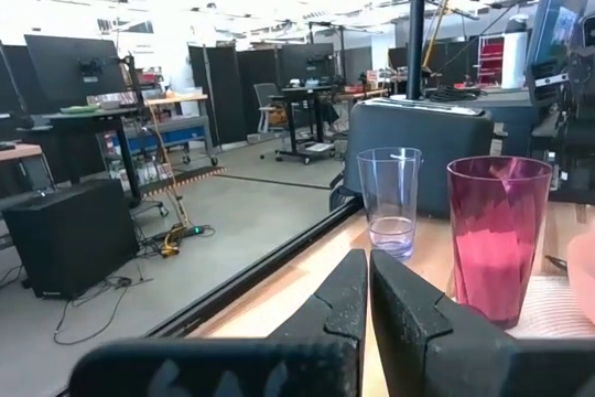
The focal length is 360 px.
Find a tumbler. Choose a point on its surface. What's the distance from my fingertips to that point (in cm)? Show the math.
Where the fingertips would meet: pixel (367, 264), depth ≈ 11.0 cm
Tumbler: pixel (497, 237), depth ≈ 31.0 cm
Forward = object depth - fingertip depth = 31.0 - 11.0 = 20.0 cm
Right of the fingertips ≈ 13.2 cm
Down from the fingertips ≈ 1.2 cm
Distance = √(forward² + right² + down²) = √(20.0² + 13.2² + 1.2²) = 24.0 cm
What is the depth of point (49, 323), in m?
1.839
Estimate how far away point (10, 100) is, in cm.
336.2
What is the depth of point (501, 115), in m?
1.019
